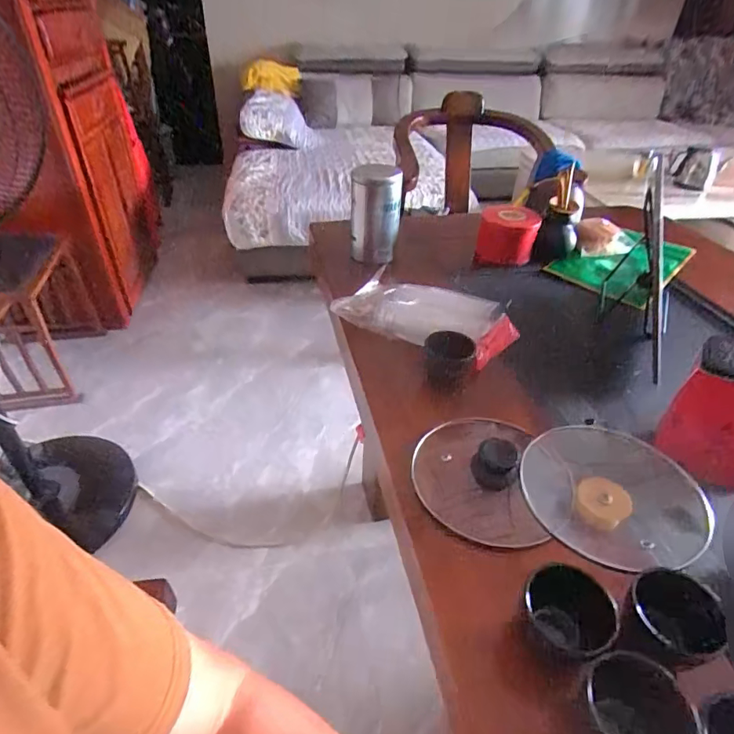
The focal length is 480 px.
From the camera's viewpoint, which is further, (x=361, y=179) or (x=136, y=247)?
(x=136, y=247)

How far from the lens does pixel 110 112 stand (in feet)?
6.854

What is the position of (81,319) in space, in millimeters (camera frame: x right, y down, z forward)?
(-1134, -189, 1901)

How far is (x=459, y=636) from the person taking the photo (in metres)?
0.390

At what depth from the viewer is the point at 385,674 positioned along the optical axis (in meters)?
0.965

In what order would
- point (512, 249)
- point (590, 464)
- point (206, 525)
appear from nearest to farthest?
1. point (590, 464)
2. point (512, 249)
3. point (206, 525)

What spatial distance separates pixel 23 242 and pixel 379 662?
1.476 metres

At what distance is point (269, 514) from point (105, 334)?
3.804 feet

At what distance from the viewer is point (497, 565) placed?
0.405 m

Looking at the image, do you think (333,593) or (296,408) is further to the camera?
(296,408)

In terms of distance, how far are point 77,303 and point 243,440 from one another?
963mm

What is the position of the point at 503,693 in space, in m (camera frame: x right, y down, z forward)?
(0.100, 0.241, 0.352)

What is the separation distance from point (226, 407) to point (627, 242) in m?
1.274

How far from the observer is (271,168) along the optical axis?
2.276 m

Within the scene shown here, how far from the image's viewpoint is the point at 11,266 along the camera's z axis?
1432 mm

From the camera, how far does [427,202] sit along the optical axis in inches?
90.55

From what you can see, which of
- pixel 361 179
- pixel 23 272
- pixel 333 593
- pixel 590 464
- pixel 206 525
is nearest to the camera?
pixel 590 464

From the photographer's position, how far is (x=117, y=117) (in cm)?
212.5

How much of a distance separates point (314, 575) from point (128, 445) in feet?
2.392

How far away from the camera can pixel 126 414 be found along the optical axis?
1.616 m

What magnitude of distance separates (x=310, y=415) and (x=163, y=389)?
60.9 cm

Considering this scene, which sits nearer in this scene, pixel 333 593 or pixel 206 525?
pixel 333 593

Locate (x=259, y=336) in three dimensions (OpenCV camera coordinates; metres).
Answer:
(-0.457, -0.132, 2.039)
